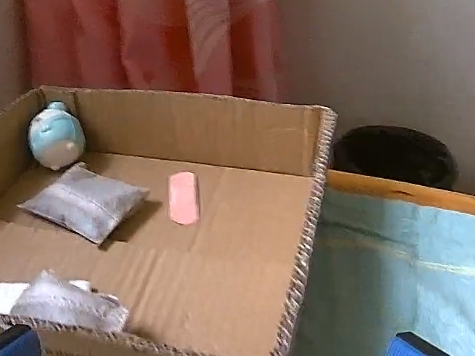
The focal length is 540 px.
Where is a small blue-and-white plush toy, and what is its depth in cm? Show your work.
Pixel: (54, 132)
Edges: (35, 158), (77, 118)
Size in the image = sqrt((77 - 35)^2 + (158 - 118)^2) = 58 px
Physical size: about 4.7 cm
Depth = focal length * physical size / size in the image = 540 * 4.7 / 58 = 43.8 cm
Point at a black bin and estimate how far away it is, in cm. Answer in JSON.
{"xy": [405, 154], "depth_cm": 111.9}
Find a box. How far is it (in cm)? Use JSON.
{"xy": [211, 294], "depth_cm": 32.9}
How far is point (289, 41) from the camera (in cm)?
109.3
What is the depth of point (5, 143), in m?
0.41
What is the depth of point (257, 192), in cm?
42.0
